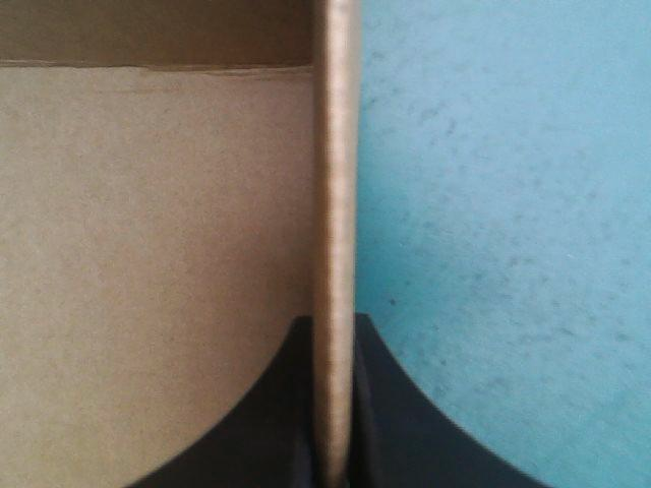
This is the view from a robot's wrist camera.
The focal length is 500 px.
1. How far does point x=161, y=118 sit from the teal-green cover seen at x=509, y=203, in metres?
About 0.130 m apart.
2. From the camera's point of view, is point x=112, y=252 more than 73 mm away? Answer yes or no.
yes
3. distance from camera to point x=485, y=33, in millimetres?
The depth is 185 mm.
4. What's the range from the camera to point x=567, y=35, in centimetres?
It's 18.3 cm away.
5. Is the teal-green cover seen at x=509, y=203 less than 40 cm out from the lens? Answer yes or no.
yes
